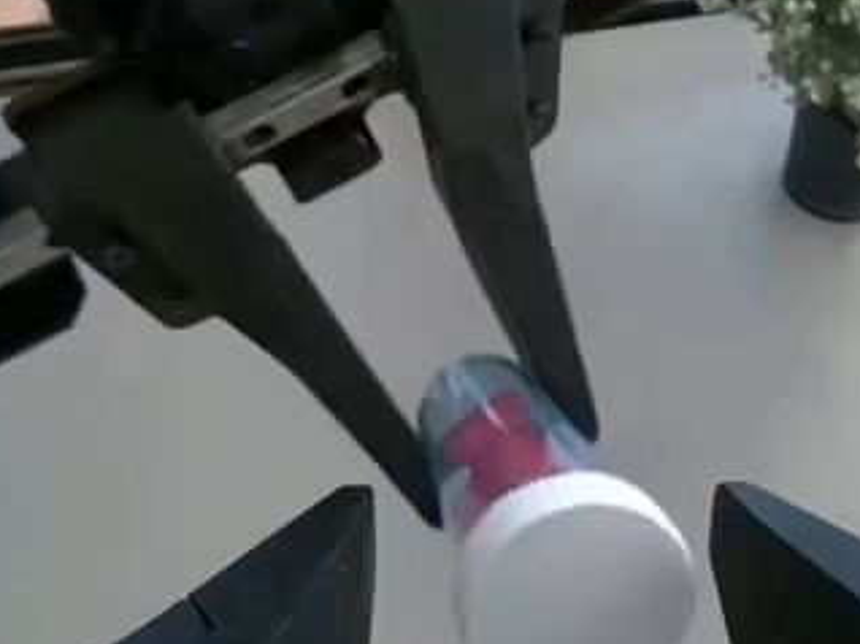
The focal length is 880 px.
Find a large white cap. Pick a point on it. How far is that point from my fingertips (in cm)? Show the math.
Where the fingertips would meet: at (568, 535), depth ≈ 10.9 cm
Large white cap: at (574, 575), depth ≈ 8.3 cm
Forward = object depth - fingertip depth = 8.3 - 10.9 = -2.6 cm
Right of the fingertips ≈ -0.2 cm
Down from the fingertips ≈ -0.1 cm
Straight-line distance = √(forward² + right² + down²) = √((-2.6)² + (-0.2)² + (-0.1)²) = 2.6 cm
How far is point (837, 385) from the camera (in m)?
0.48
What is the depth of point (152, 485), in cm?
43.6
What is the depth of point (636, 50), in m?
0.63
